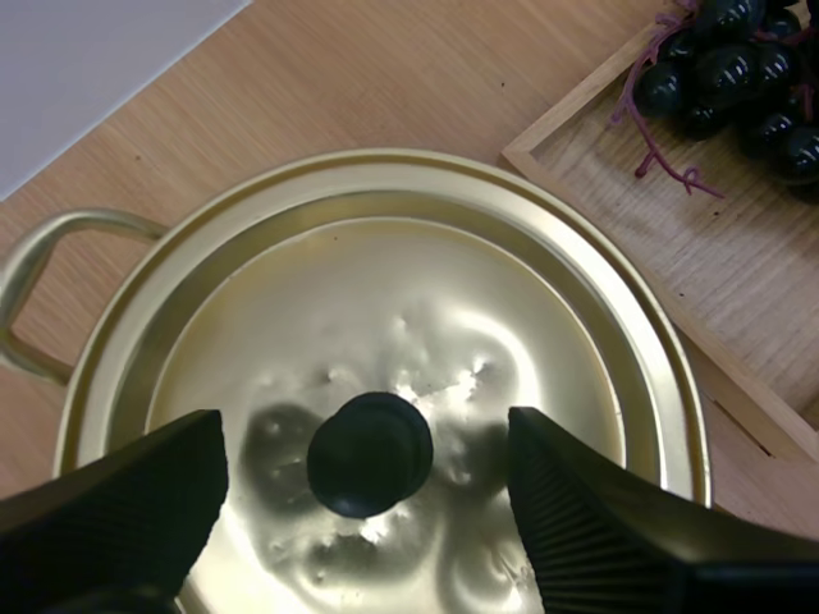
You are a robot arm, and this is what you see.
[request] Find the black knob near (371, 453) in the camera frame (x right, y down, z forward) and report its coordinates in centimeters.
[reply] (-1.0, 3.2, 10.5)
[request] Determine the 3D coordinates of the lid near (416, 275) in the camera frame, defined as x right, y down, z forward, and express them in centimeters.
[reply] (-0.1, -0.8, 14.3)
